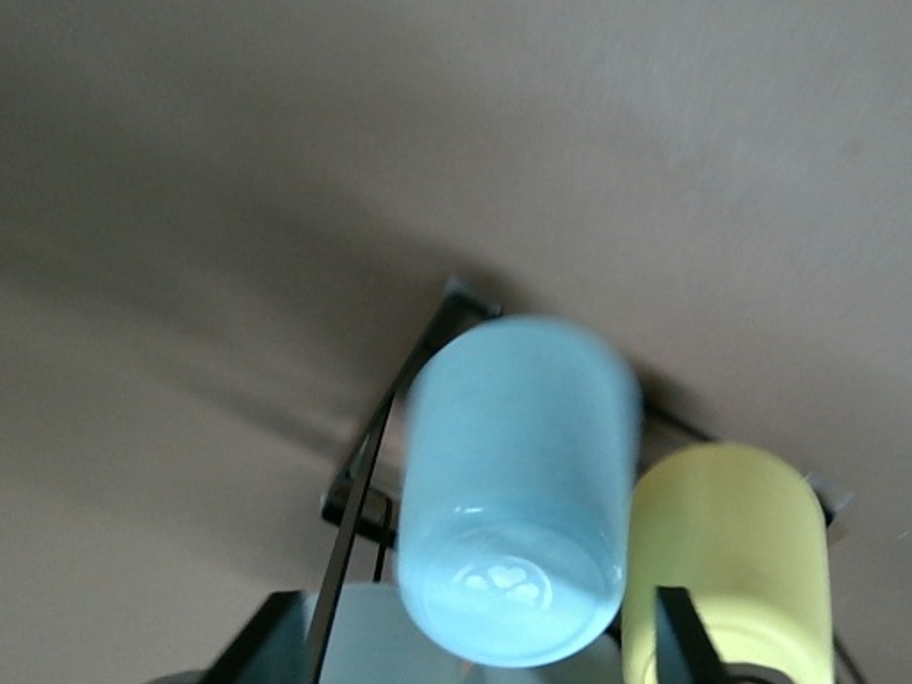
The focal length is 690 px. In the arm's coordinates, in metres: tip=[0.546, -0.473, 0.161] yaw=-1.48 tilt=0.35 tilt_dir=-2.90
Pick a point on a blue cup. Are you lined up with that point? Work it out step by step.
Blue cup: at (512, 485)
Spot straight below the gripper: (482, 571)
Offset right in the image ≈ 0.009 m
Offset up in the image ≈ 0.019 m
Image right, in the arm's axes = (cos(yaw), sin(yaw)) = (cos(-1.48), sin(-1.48)) = (0.091, -0.996)
Image up, in the arm's axes = (-sin(yaw), cos(yaw)) = (0.996, 0.091)
Move = offset right × image right + offset up × image up = 0.009 × (0.091, -0.996) + 0.019 × (0.996, 0.091) = (0.020, -0.007) m
Target = tip + move = (0.546, -0.473) + (0.020, -0.007) = (0.566, -0.480) m
Length of the move = √(0.020² + (-0.007)²) = 0.021 m
Lined up (within 0.02 m)? 0.021 ≥ 0.02, so no
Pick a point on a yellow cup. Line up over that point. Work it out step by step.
Yellow cup: at (734, 574)
Spot straight below the gripper: (482, 571)
Offset right in the image ≈ 0.079 m
Offset up in the image ≈ -0.033 m
Image right, in the arm's axes = (cos(yaw), sin(yaw)) = (cos(-1.48), sin(-1.48)) = (0.091, -0.996)
Image up, in the arm's axes = (-sin(yaw), cos(yaw)) = (0.996, 0.091)
Move = offset right × image right + offset up × image up = 0.079 × (0.091, -0.996) + (-0.033) × (0.996, 0.091) = (-0.026, -0.082) m
Target = tip + move = (0.546, -0.473) + (-0.026, -0.082) = (0.520, -0.555) m
Length of the move = √((-0.026)² + (-0.082)²) = 0.086 m
Lined up already (within 0.02 m)? 0.086 ≥ 0.02, so no
